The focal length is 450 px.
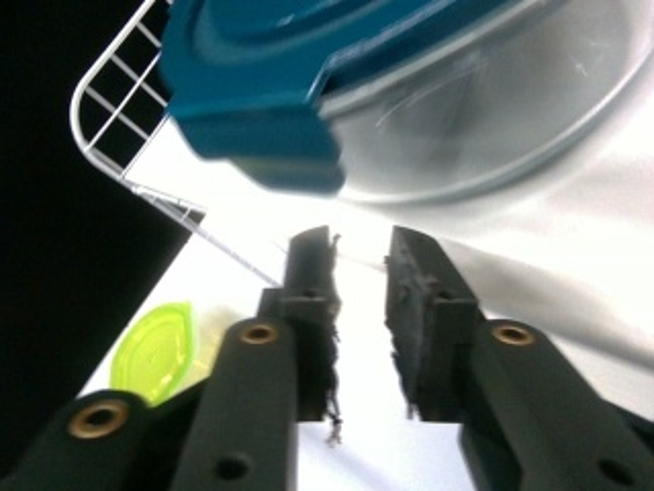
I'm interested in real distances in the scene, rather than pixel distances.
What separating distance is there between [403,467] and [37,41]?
105.7cm

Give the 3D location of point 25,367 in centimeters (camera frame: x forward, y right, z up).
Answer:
(84.2, -58.6, -23.6)

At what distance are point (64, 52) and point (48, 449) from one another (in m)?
1.115

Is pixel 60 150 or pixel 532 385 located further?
pixel 60 150

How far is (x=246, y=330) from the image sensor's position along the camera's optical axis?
7.6cm

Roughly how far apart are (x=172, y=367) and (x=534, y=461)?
14.54 inches

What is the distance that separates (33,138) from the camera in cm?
88.2

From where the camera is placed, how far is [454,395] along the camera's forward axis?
0.082 metres

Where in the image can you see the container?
(375, 93)

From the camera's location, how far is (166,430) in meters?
0.065

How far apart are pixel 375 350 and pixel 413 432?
0.222 ft

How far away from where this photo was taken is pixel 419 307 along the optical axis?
0.274ft

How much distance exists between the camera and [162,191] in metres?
0.248

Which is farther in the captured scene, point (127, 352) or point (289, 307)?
point (127, 352)

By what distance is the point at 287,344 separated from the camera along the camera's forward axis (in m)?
0.072

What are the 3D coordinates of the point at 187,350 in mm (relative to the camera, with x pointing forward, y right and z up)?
(377, -120, -90)

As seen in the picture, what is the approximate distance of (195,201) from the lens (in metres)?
0.229

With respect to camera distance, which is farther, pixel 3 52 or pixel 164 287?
pixel 3 52
